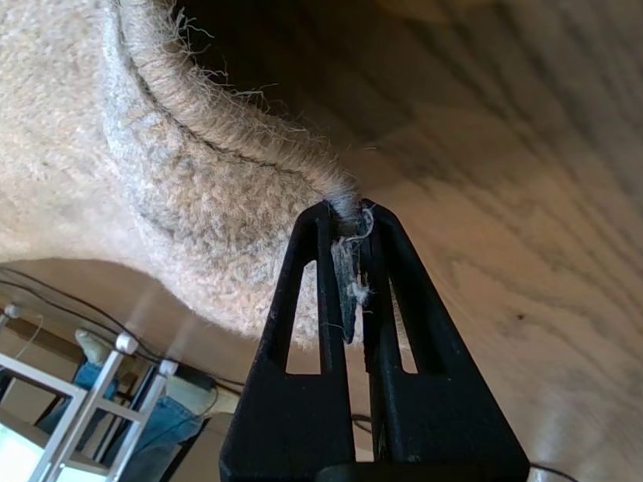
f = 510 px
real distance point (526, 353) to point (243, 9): 321 mm
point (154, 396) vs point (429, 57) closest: point (429, 57)
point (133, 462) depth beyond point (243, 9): 1381 mm
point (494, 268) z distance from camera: 290 mm
